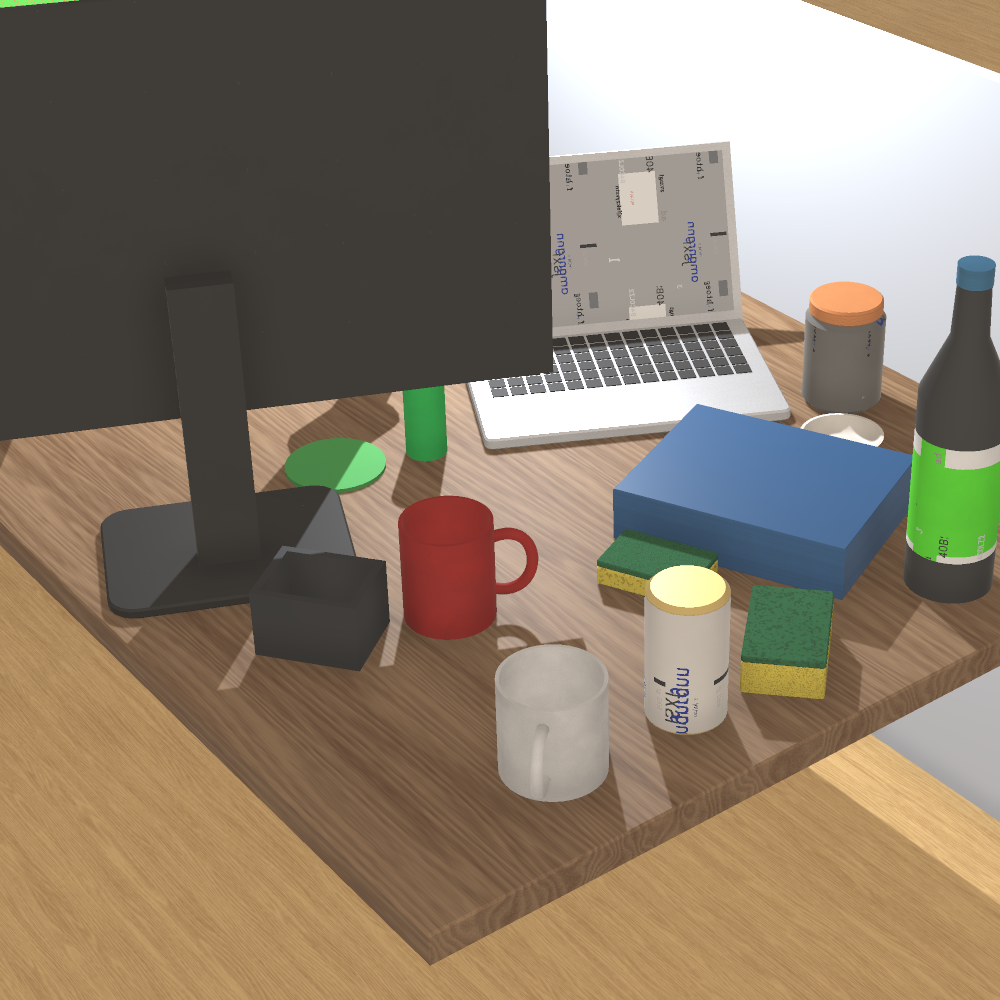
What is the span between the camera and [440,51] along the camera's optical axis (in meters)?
1.776

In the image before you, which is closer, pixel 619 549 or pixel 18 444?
pixel 619 549

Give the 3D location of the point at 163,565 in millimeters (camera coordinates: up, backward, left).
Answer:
(-58, -1951, 297)

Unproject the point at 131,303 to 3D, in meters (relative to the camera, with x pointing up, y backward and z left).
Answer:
(0.163, -1.834, 0.306)

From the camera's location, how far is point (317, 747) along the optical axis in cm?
173.9

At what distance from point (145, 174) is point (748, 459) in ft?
1.960

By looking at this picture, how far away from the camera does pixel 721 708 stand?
1736 mm

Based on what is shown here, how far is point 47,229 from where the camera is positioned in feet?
5.859

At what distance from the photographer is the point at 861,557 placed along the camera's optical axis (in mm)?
1911

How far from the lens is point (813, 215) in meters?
2.553

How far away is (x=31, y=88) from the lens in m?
1.724

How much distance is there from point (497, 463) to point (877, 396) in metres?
0.383

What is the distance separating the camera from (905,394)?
7.202 ft

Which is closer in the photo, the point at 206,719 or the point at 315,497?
the point at 206,719

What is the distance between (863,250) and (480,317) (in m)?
0.745

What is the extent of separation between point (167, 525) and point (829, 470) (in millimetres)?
599
